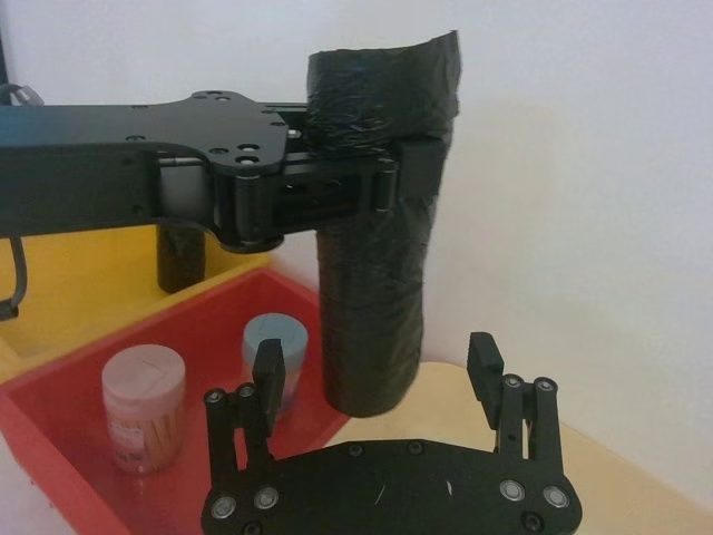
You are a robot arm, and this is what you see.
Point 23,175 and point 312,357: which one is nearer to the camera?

Point 23,175.

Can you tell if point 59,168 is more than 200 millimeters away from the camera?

No.

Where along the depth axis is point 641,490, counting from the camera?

305 millimeters.

